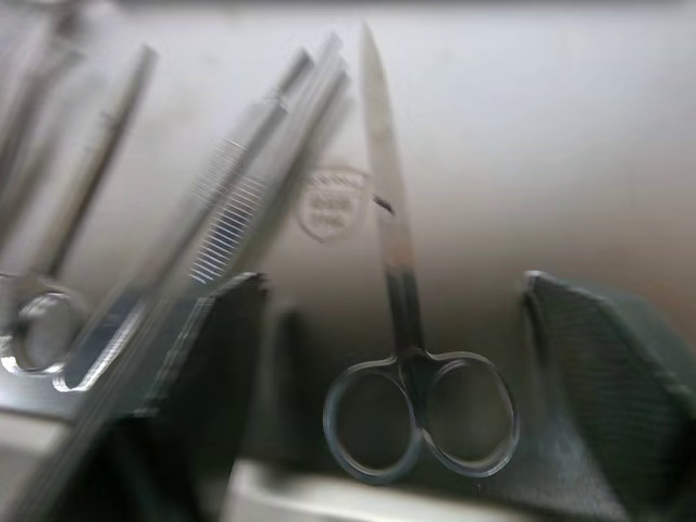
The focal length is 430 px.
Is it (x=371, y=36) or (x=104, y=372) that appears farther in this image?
(x=371, y=36)

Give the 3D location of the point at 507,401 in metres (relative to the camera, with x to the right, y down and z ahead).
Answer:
(0.035, 0.032, 0.094)

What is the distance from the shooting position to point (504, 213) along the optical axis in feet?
0.376

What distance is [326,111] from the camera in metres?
0.141

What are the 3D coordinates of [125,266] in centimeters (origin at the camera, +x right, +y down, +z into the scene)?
(-7.0, 0.3, 13.2)

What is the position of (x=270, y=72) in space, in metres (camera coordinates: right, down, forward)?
(-0.029, -0.067, 0.152)

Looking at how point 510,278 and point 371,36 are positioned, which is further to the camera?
point 371,36

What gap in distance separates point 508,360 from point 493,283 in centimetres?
1.9

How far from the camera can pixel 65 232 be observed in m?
0.144

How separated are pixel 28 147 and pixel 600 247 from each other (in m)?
0.201

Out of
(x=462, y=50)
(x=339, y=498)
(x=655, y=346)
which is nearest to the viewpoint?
(x=655, y=346)

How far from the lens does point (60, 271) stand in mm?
137

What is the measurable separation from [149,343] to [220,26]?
5.83 inches

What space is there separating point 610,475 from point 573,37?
0.129m

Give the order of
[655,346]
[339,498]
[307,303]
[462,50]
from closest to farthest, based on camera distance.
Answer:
[655,346] < [339,498] < [307,303] < [462,50]

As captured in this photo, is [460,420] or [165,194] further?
[165,194]

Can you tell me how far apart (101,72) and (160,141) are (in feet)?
0.170

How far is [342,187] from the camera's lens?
0.129m

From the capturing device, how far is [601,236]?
0.351 feet

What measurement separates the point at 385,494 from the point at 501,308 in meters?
0.050

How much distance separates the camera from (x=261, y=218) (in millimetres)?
131

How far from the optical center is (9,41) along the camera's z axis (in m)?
0.182

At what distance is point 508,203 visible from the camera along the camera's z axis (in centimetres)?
11.5
